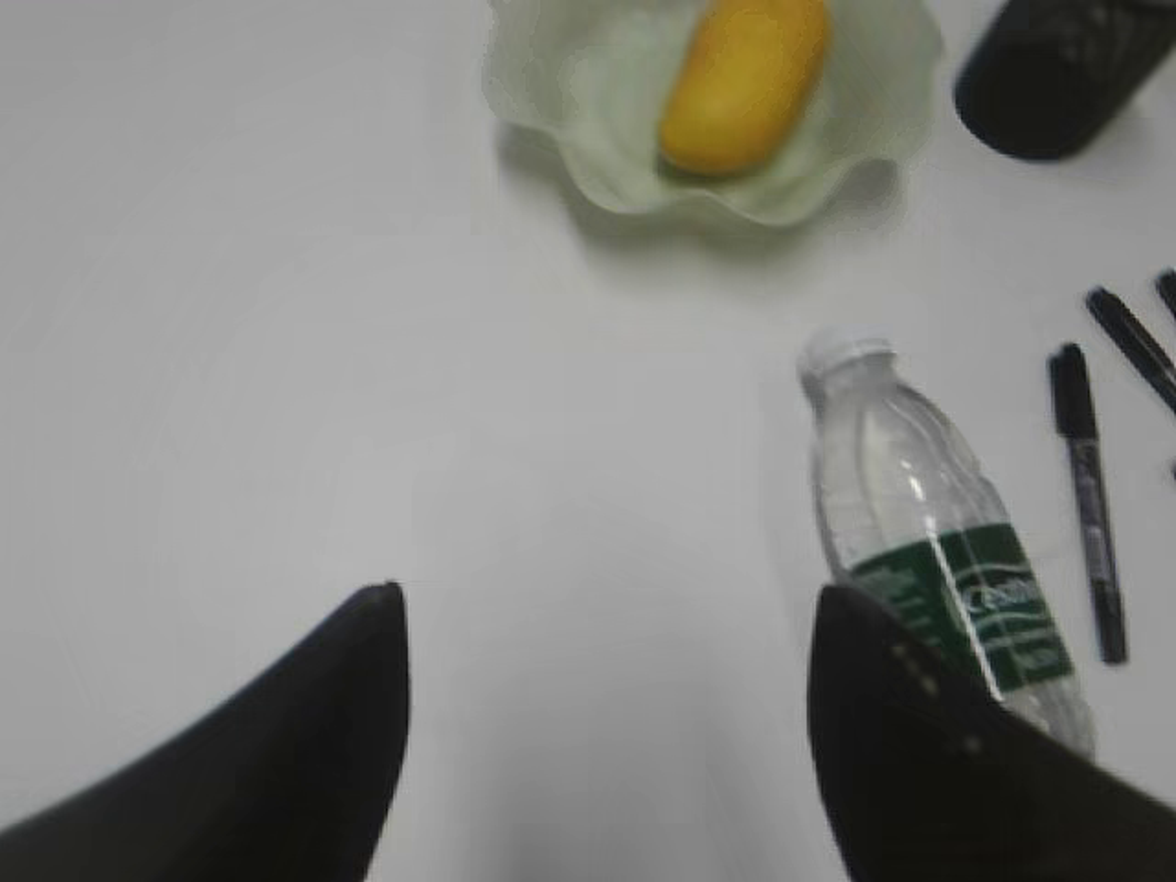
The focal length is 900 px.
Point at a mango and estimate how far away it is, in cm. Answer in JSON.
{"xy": [748, 74], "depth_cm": 40.8}
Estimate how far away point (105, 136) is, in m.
0.425
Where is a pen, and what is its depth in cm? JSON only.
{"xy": [1068, 366], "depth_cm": 39.8}
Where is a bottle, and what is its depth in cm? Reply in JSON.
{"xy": [915, 531], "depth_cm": 31.8}
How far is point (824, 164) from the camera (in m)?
0.417
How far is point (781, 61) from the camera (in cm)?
41.3
